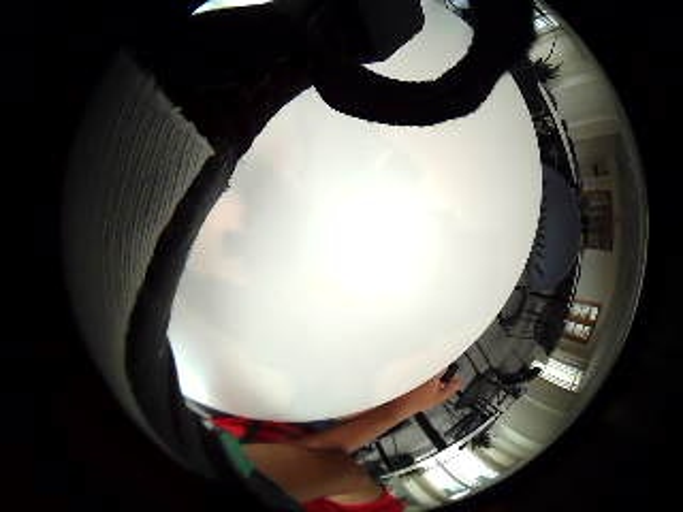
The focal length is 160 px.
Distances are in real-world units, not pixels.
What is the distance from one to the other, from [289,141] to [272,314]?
0.094 m

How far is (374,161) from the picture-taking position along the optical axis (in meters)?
0.081

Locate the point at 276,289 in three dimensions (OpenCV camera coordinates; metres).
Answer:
(-0.037, 0.022, 0.078)

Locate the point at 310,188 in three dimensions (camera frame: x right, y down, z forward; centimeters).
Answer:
(-1.8, -2.9, 7.7)

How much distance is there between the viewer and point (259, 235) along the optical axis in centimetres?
7.5

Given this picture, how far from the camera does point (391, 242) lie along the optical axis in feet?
0.283

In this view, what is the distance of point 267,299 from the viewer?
3.07 inches

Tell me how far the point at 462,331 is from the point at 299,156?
0.178 meters

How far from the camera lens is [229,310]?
75 millimetres

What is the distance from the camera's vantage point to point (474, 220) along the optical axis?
0.098m

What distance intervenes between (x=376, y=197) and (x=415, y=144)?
4.5 cm

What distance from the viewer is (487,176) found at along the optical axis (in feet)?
0.319

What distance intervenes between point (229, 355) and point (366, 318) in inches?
3.69

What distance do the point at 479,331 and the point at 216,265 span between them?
0.223m

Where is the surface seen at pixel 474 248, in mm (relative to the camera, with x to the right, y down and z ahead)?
(96, 2, 100)

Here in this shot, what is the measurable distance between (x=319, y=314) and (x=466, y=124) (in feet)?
0.577

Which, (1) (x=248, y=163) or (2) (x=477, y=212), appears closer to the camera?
(1) (x=248, y=163)

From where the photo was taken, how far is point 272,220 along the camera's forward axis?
0.076 metres

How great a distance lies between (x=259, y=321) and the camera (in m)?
0.078
